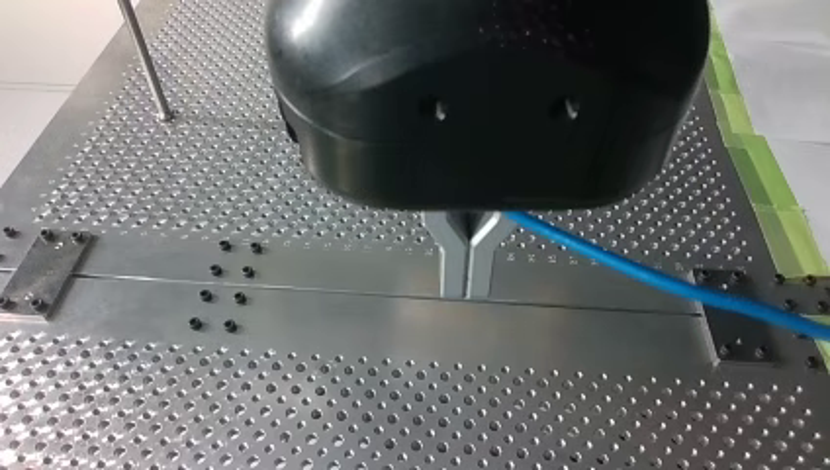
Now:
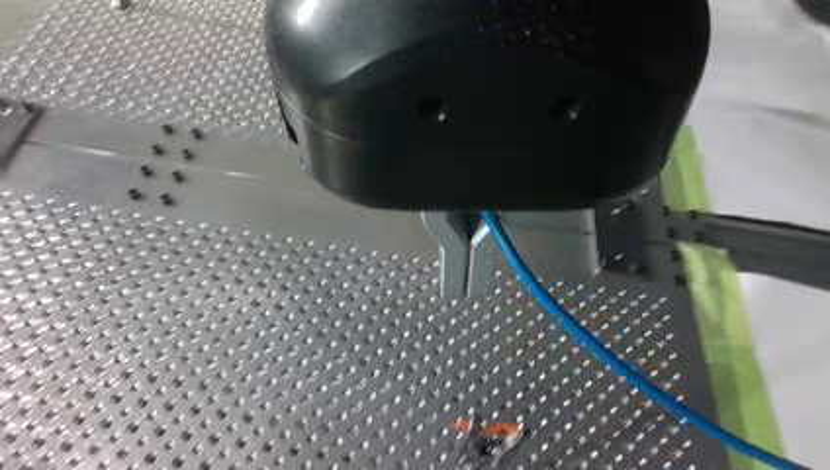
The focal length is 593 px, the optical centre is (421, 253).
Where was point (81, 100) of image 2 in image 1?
[132, 224]
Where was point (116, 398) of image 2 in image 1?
out of view
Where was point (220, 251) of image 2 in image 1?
[292, 380]
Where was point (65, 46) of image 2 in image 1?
[113, 166]
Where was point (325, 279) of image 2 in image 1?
[410, 402]
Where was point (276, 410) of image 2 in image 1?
out of view
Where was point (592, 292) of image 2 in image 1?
[714, 389]
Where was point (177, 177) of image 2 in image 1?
[239, 299]
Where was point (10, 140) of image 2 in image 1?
[63, 275]
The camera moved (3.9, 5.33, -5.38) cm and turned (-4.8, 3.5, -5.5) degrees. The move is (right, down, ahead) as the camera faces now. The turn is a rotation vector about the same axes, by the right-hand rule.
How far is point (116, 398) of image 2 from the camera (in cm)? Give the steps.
Same point in image 1: out of view, so can't triangulate
Estimated depth ≈ 45.7 cm
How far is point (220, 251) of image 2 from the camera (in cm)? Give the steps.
Same point in image 1: (292, 380)
Lens distortion: small
Without the rotation = (292, 380) rotated by (4.8, -3.5, 5.5) degrees = (246, 316)
Parallax in y = 316 − 251 = 65 px
Pixels from centre = 316 − 253 = 63 px
Depth = (focal length × move down − pixels from centre × move ahead) / parallax = (593 × 5.33 − 63 × (-5.38)) / 65 = (3160.69 − (-338.94)) / 65 = 3499.63 / 65 = 53.8 cm
